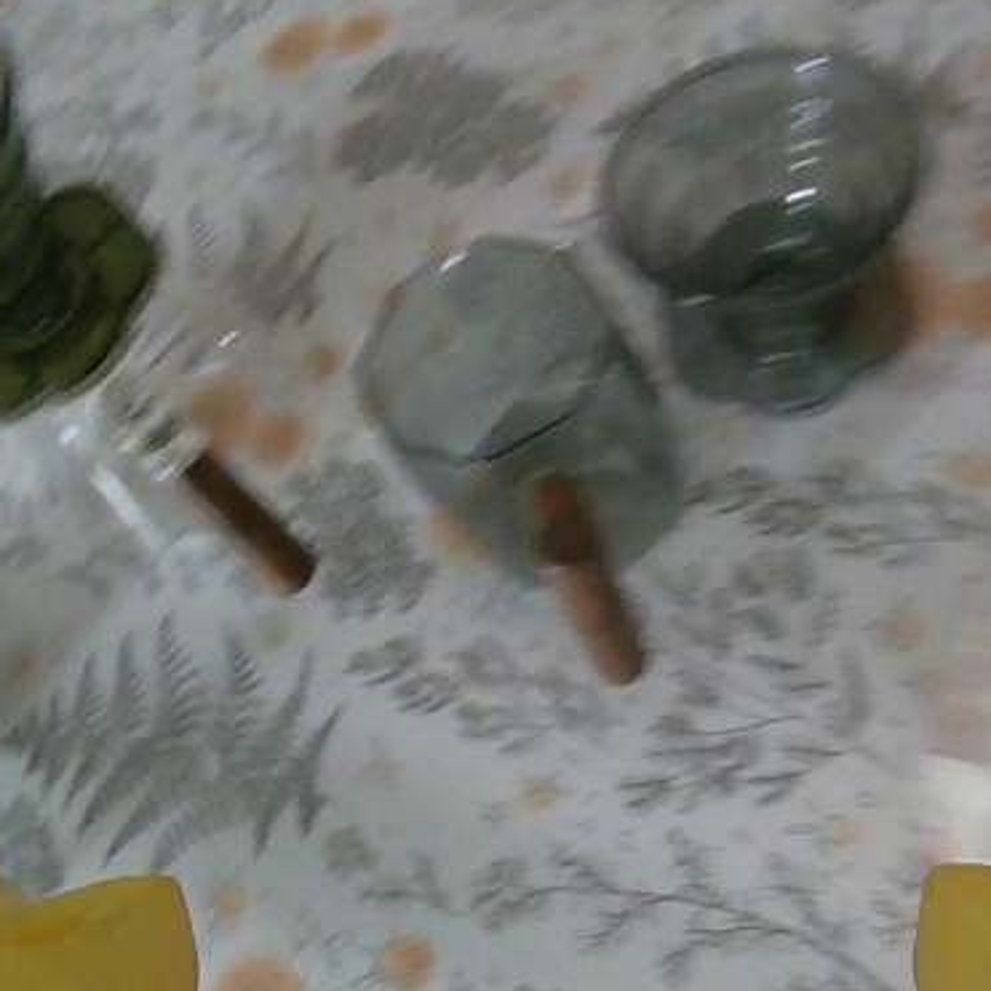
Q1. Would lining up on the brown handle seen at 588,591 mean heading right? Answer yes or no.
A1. Yes

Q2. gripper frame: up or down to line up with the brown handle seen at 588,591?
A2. Down

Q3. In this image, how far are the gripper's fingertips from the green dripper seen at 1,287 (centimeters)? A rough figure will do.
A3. 31 centimeters

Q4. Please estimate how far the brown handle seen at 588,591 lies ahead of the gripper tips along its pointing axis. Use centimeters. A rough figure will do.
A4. 19 centimeters

